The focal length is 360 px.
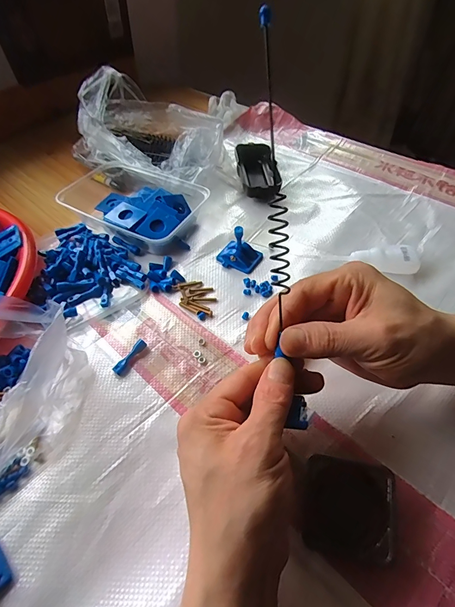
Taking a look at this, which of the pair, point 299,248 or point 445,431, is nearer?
point 445,431

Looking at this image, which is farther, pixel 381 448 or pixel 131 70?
pixel 131 70

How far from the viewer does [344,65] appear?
1.304m

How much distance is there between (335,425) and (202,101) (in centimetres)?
66.4

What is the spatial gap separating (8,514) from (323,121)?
1618mm

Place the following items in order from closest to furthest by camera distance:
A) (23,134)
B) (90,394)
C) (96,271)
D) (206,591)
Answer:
(206,591), (90,394), (96,271), (23,134)

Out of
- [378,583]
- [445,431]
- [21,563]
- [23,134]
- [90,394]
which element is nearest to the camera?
[378,583]

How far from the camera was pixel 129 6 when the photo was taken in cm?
67.2

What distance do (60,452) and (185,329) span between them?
0.145 m

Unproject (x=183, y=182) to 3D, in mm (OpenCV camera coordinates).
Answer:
(-56, -153, 450)

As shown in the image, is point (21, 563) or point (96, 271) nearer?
point (21, 563)

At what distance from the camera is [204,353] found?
12.79 inches

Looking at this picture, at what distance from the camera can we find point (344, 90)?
4.570 feet

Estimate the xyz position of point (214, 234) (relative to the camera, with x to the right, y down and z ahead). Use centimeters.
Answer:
(-1.6, -8.5, 43.8)

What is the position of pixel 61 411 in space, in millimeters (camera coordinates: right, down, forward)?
(-136, 88, 292)

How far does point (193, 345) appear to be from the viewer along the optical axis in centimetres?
33.2

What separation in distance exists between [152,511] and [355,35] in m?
1.543

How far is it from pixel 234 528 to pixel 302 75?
1446 millimetres

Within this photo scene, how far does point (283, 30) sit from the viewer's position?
111.9cm

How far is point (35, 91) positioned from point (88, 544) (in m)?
0.750

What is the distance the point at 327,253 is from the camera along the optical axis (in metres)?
0.398

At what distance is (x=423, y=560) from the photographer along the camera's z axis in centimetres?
21.6

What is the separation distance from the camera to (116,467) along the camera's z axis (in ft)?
0.882
